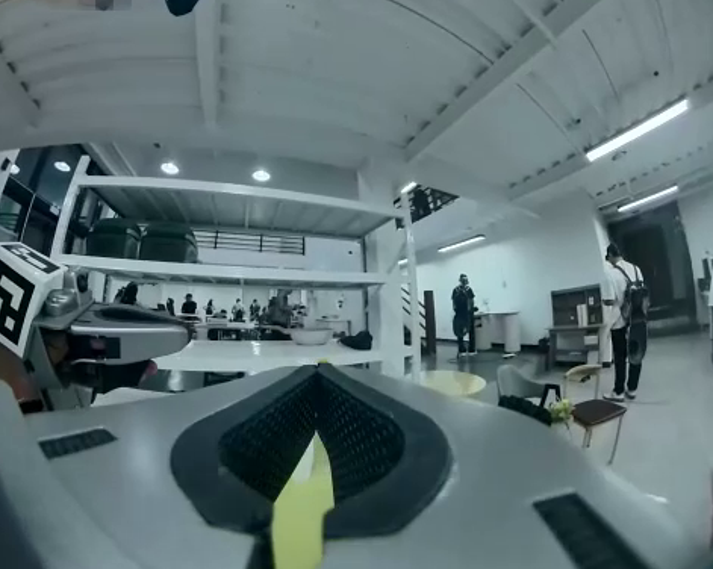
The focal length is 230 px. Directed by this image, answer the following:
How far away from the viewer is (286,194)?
42.92 inches

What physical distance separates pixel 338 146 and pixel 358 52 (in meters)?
0.84

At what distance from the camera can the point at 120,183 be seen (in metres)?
0.69

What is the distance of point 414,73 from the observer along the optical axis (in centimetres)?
129.5

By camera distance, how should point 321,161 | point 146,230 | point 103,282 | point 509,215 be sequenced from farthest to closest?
1. point 509,215
2. point 321,161
3. point 103,282
4. point 146,230

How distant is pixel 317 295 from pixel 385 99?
448.2cm

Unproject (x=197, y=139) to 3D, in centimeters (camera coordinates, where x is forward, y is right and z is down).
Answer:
(142.0, -133.0, -122.5)

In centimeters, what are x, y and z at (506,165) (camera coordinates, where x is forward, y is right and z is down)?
(250.8, 197.4, -143.5)

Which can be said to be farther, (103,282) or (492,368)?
(492,368)

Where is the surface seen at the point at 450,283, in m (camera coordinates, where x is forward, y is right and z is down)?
(5.361, 2.211, 0.010)

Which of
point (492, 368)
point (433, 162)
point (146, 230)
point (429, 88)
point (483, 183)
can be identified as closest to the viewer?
point (146, 230)

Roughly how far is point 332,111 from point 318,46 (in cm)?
61.8

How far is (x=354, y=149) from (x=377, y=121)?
33.1 cm

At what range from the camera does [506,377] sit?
4.954 feet

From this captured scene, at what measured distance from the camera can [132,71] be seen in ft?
2.42

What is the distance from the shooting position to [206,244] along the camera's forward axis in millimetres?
6198

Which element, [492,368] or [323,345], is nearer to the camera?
[323,345]

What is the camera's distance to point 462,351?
13.856 feet

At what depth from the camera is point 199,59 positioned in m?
0.78

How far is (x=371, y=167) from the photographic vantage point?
6.442 feet

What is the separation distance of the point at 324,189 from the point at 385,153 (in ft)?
7.54

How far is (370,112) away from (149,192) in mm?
1823

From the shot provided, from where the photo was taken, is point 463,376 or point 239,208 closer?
point 239,208
